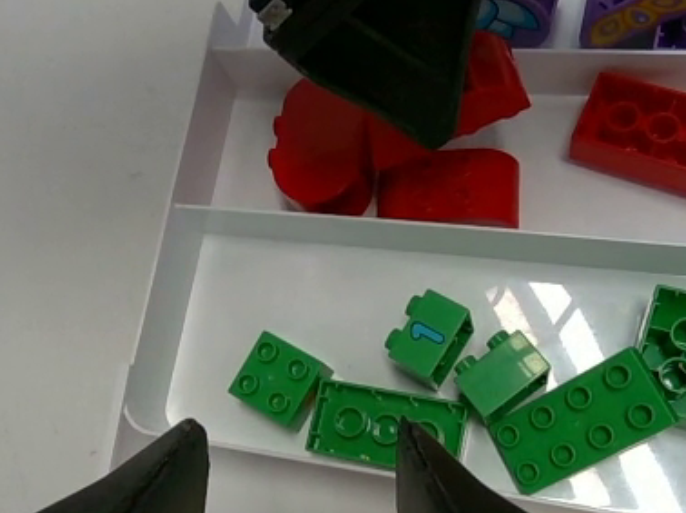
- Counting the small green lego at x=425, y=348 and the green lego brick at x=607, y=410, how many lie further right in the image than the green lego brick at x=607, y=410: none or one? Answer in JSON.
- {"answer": "none"}
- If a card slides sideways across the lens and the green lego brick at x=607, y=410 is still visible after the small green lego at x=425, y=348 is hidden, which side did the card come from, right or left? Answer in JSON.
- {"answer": "left"}
